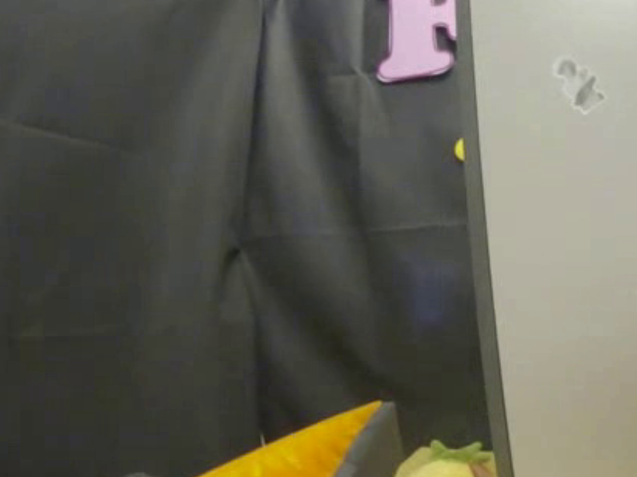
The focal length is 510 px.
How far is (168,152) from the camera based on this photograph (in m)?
1.025

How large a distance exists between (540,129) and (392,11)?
0.869 m

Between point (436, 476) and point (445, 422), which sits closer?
point (436, 476)

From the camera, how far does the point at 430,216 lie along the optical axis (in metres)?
1.050

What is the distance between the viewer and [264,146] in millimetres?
1214

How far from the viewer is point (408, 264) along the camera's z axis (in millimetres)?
1072

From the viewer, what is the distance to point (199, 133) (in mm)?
1095

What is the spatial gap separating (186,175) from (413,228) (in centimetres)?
51.3

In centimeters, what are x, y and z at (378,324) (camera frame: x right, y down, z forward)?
(12.6, 22.0, 110.6)

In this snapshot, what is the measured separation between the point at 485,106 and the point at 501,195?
103 mm

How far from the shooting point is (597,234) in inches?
15.41

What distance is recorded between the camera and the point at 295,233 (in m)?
1.178

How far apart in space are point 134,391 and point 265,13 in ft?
3.612

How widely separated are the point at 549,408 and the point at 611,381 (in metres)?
0.070

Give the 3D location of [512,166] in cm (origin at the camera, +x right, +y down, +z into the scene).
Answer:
(18.1, -7.6, 43.4)

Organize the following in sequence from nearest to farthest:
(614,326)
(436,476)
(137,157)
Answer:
1. (614,326)
2. (436,476)
3. (137,157)

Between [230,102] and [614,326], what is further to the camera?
[230,102]

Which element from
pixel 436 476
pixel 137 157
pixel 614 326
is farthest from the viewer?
pixel 137 157

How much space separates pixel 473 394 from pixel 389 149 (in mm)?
651

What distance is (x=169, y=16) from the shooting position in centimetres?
100.9

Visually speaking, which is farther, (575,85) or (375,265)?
(375,265)

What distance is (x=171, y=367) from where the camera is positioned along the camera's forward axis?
0.976 m

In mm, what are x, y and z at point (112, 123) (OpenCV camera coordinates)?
(-428, -226, 911)
